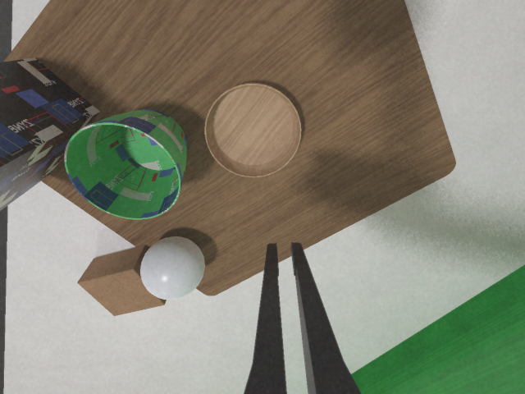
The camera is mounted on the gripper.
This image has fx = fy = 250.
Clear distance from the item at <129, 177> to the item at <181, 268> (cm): 6.3 centimeters
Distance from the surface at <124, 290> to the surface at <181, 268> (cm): 9.6 centimeters
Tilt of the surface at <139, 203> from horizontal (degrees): 84 degrees
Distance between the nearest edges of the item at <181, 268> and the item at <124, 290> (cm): 0.6 centimeters
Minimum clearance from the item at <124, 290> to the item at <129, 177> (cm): 9.9 centimeters
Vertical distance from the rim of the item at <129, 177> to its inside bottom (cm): 6.4 centimeters
